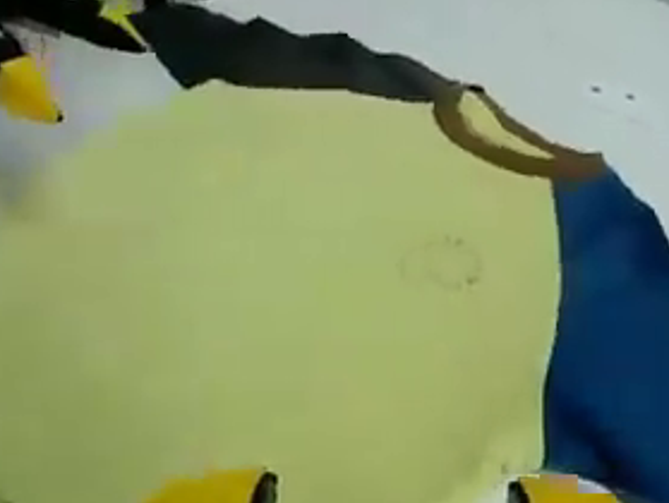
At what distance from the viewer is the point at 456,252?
0.843 ft

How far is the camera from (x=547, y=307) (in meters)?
0.23

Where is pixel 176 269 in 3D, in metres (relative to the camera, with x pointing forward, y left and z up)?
(0.254, 0.082, -0.009)

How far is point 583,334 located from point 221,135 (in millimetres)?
263

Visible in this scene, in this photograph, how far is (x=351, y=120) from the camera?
35.3cm

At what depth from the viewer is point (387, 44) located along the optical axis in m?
0.48

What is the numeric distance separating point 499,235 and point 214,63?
313 millimetres

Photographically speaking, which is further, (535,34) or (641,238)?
(535,34)

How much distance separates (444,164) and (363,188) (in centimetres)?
5.9

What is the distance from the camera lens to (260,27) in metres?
0.49

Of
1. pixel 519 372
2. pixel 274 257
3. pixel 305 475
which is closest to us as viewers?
pixel 305 475

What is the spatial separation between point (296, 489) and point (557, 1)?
752 mm

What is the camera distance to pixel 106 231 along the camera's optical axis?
0.28 m

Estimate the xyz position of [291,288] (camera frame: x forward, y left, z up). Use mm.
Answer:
(243, 21, -18)

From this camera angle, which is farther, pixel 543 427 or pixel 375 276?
pixel 375 276

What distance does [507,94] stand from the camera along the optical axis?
398 mm

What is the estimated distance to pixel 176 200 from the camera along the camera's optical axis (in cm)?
29.4
